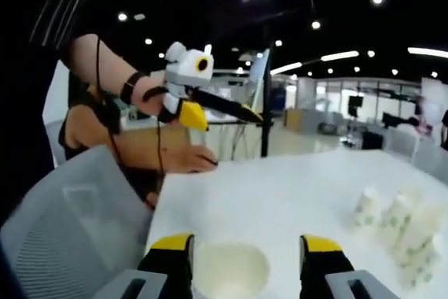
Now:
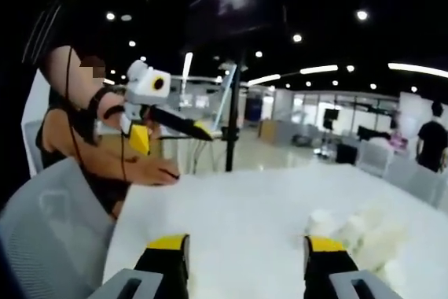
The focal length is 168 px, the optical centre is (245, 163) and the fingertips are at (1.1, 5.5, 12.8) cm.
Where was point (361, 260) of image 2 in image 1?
[408, 237]
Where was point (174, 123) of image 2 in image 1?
[219, 106]
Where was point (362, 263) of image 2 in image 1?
[409, 241]
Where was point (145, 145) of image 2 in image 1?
[202, 121]
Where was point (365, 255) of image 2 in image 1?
[413, 231]
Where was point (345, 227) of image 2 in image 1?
[393, 205]
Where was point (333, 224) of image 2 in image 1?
[382, 202]
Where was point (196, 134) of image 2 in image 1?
[243, 115]
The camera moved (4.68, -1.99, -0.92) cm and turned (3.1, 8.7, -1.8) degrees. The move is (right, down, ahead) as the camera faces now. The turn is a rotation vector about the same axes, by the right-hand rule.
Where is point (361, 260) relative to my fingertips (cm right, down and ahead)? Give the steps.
In image 1: (408, 237)
Lens distortion: too large to triangulate
Estimated depth ~ 18.3 cm
Right of the camera ~ 18.4 cm
Down from the camera ~ 15.4 cm
Offset = (right, down, depth) - fingertips = (18.4, 15.4, 18.3) - (1.1, 5.5, 12.8) = (17.3, 9.9, 5.5) cm
Would the fingertips close on that exact spot? no
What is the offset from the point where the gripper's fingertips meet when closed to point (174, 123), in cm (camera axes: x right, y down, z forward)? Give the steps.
In image 1: (219, 106)
Lens distortion: too large to triangulate
Estimated depth ~ 29.3 cm
Right of the camera ~ -13.6 cm
Down from the camera ~ -7.6 cm
Offset = (right, down, depth) - fingertips = (-13.6, -7.6, 29.3) - (1.1, 5.5, 12.8) = (-14.7, -13.1, 16.5) cm
Would the fingertips close on that exact spot? no
